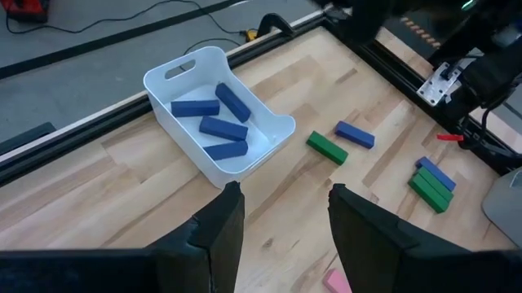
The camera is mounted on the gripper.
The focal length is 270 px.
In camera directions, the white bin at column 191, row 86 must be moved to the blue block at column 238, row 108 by 0.080 m to the right, 0.038 m down and 0.006 m back.
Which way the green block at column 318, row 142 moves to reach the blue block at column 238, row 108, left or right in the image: left.
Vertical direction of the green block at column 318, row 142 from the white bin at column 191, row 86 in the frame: down
